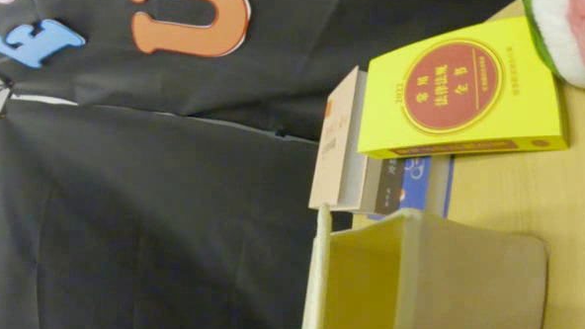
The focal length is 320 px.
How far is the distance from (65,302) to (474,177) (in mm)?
1195

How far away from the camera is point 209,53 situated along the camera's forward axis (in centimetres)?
69.7

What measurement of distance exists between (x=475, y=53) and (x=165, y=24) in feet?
2.022

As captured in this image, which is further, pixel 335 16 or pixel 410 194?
pixel 335 16

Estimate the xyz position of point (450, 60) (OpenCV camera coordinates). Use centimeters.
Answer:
(18.3, -15.6, 33.5)

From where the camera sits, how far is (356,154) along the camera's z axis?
0.472 m

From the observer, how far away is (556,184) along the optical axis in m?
0.236

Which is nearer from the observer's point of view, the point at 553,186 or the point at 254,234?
the point at 553,186

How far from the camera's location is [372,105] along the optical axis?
1.430 feet

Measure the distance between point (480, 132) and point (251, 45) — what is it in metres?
0.530

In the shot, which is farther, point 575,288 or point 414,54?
point 414,54

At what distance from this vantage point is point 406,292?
161mm

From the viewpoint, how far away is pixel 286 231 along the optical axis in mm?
925

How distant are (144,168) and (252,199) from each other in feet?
1.189

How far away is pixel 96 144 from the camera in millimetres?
922

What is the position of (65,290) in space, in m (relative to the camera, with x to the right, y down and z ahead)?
(-0.785, 0.424, 0.787)

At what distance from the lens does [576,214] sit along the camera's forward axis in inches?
7.95
